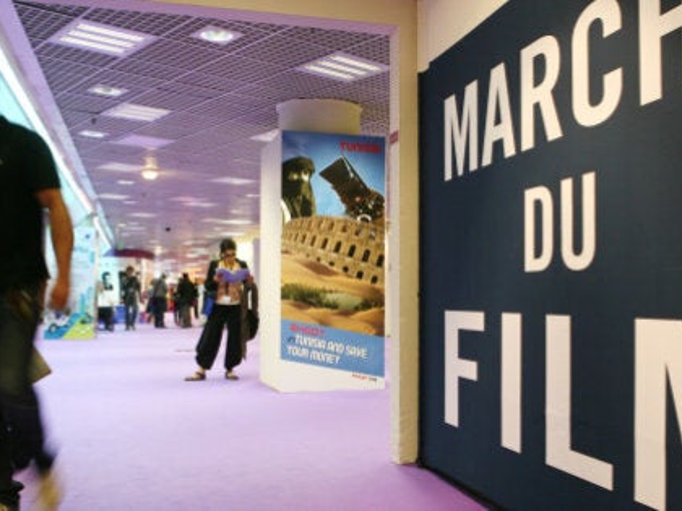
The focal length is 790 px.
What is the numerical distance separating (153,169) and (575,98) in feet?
38.3

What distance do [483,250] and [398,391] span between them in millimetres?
1131

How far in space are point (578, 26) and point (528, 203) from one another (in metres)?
0.69

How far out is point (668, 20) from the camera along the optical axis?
7.35 ft

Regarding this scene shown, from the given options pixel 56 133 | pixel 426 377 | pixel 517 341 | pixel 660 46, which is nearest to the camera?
pixel 660 46

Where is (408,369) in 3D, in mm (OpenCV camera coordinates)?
(366, 617, 4261)

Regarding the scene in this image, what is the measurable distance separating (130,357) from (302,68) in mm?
6008

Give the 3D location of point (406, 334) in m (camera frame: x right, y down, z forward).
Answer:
(0.36, 0.43, 4.25)

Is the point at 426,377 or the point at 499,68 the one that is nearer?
the point at 499,68

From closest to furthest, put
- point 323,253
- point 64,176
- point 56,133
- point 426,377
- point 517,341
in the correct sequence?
point 517,341 → point 426,377 → point 323,253 → point 56,133 → point 64,176

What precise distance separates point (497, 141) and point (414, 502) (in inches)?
63.3

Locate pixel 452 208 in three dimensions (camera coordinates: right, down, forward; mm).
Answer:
(550, -233, 3877)

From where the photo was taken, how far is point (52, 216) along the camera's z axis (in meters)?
2.64

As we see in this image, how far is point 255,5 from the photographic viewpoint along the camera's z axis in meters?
4.15

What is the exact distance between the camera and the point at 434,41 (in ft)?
13.6

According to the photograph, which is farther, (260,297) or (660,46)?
(260,297)

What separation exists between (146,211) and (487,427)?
18.5m

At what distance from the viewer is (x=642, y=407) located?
2339 mm

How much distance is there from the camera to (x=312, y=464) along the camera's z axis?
4178mm

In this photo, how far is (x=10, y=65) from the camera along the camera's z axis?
7.71 metres

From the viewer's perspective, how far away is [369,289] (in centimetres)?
775

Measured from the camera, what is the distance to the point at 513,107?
3.20 meters

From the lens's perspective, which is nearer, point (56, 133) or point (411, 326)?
point (411, 326)
